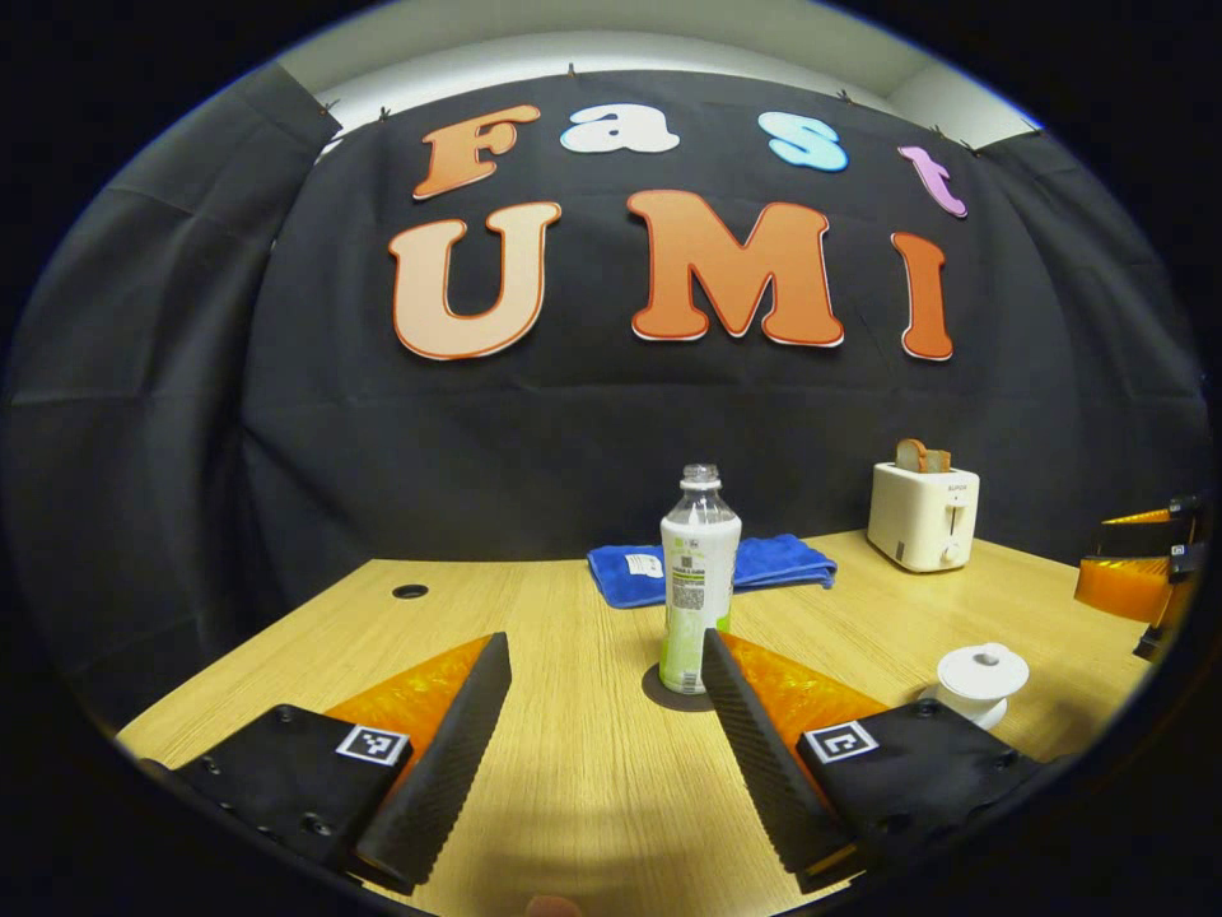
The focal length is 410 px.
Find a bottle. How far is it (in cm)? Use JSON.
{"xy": [700, 526], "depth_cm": 25.7}
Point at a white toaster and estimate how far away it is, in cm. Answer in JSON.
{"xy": [922, 507], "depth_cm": 40.4}
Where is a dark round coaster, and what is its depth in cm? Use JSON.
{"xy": [679, 702], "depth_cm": 25.4}
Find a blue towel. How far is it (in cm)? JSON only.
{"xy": [780, 562], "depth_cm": 47.9}
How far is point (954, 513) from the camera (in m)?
0.378
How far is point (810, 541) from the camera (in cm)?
58.8
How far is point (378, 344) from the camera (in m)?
0.530
